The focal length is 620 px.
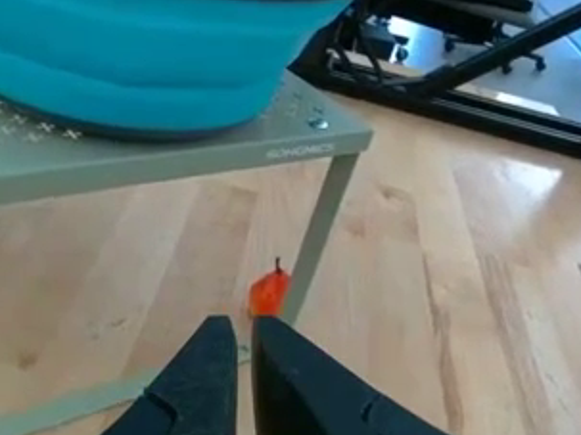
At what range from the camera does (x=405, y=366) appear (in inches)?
15.98

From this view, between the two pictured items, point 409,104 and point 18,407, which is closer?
point 18,407

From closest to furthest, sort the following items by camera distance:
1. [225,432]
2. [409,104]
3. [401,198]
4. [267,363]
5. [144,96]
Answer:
[225,432]
[267,363]
[144,96]
[401,198]
[409,104]

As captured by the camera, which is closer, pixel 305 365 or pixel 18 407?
pixel 305 365

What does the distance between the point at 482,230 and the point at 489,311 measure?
117 millimetres

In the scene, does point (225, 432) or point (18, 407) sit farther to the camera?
point (18, 407)

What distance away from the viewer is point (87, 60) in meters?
0.196

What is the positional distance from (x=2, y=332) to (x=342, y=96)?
0.548 m

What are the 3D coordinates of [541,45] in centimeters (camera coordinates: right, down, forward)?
(27.1, -18.9, 74.1)

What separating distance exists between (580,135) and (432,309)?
0.467 meters

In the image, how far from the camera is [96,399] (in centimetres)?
31.1

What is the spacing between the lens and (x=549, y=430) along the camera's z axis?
397mm

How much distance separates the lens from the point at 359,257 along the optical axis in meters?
0.494

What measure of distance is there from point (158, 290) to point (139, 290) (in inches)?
0.50

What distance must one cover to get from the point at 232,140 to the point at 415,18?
0.961 metres

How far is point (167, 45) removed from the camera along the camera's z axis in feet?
0.635

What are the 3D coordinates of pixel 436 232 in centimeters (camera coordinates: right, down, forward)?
(12.1, 1.4, 55.9)

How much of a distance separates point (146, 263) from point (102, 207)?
6.9cm

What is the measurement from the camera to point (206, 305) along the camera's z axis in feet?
1.304

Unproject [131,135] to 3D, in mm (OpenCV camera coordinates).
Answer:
(-60, -31, 228)

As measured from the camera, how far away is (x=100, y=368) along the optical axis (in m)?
0.328

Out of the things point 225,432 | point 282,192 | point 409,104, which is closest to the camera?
point 225,432

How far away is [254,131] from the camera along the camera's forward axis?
0.889 ft
